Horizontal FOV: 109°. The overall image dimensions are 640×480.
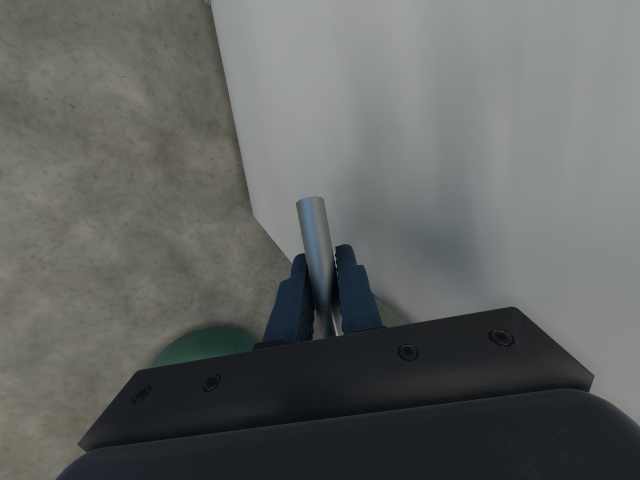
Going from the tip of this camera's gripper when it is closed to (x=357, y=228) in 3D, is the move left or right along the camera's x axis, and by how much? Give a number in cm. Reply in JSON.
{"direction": "right", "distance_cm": 2.8}

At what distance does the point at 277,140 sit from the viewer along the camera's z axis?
37.3cm

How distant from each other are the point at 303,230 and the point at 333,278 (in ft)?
0.101

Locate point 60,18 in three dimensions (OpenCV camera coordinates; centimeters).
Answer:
(-80.3, -68.6, 70.4)

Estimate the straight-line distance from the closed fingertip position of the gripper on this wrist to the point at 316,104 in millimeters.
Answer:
156

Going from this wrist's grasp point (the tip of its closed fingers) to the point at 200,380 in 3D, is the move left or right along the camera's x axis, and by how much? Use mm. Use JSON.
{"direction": "left", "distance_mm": 36}

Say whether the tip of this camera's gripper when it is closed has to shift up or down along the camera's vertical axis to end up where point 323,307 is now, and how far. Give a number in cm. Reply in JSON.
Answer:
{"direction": "down", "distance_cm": 2.0}

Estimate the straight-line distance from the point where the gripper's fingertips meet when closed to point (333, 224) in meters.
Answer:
0.092

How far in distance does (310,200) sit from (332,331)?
0.070 metres

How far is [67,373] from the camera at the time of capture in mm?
942

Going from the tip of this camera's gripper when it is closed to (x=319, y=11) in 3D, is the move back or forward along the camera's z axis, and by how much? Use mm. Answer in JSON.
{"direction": "forward", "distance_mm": 24}

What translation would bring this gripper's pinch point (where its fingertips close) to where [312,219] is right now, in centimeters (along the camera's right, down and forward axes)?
(-0.8, -2.6, -2.8)

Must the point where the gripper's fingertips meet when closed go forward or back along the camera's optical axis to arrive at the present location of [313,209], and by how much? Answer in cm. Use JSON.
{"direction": "back", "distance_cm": 2.7}

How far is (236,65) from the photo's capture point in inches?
23.22

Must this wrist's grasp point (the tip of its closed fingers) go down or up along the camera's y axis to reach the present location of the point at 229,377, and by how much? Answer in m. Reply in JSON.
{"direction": "down", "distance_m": 0.021}

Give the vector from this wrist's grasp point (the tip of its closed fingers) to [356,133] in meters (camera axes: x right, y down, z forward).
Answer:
(0.023, -0.092, 0.013)

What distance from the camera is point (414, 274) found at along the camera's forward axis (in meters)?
0.141

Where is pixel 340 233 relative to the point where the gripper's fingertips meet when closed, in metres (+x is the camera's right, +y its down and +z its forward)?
(0.017, -0.021, 0.075)

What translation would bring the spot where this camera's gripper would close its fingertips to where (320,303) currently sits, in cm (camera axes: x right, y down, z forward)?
(-0.3, 1.8, -3.5)
